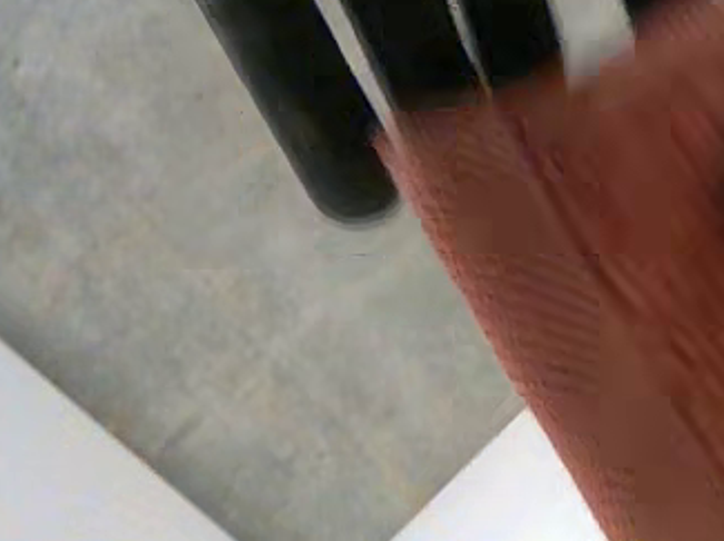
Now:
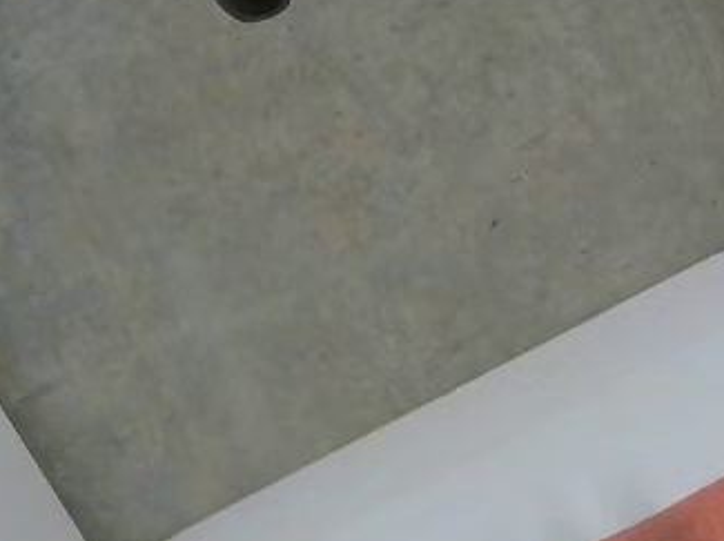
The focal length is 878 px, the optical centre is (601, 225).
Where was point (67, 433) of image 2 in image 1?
[226, 470]
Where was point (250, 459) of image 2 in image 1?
[433, 443]
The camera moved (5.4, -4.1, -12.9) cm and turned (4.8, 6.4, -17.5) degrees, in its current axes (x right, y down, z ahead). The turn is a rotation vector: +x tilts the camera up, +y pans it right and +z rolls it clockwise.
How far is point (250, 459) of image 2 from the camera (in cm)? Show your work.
In image 1: (433, 443)
Lens distortion: small
With the camera's turn undone = (433, 443) rotated by (-4.8, -6.4, 17.5) degrees = (252, 450)
Disparity in y = 450 - 459 = -9 px, too small to triangulate
Depth ≈ 64.0 cm
